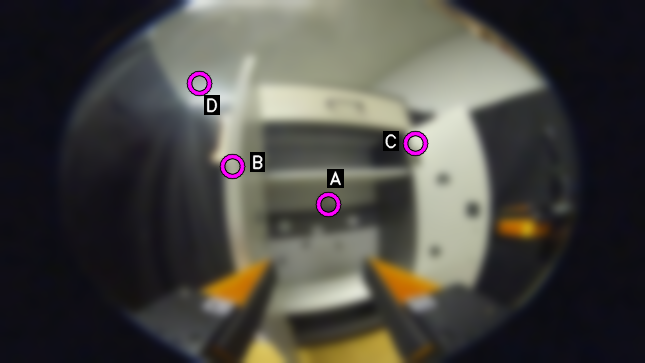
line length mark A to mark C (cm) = 42.5
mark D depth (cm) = 73.7
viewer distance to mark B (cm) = 14.8
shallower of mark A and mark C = mark C
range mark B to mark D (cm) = 115.3
